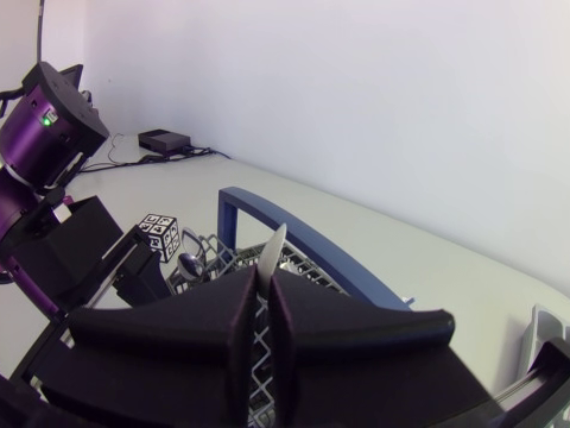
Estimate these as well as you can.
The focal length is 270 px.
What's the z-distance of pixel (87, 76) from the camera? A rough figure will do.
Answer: 161 centimeters
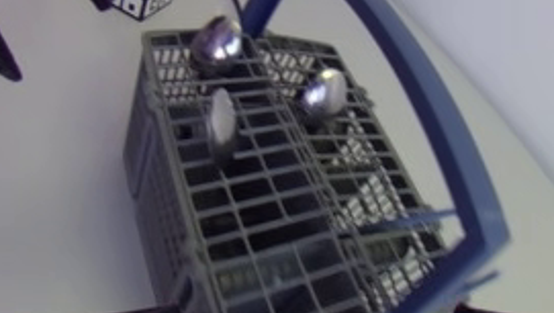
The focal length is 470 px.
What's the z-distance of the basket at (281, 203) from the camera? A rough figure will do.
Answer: 23 centimeters
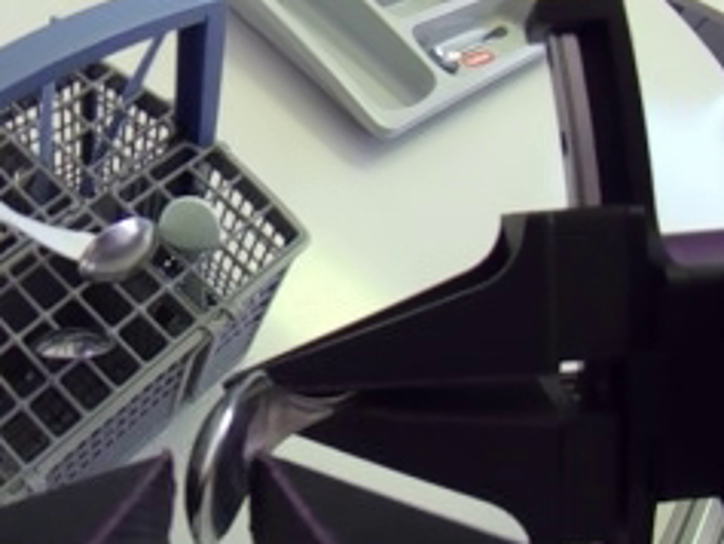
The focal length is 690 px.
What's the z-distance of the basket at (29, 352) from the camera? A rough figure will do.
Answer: 23 centimeters
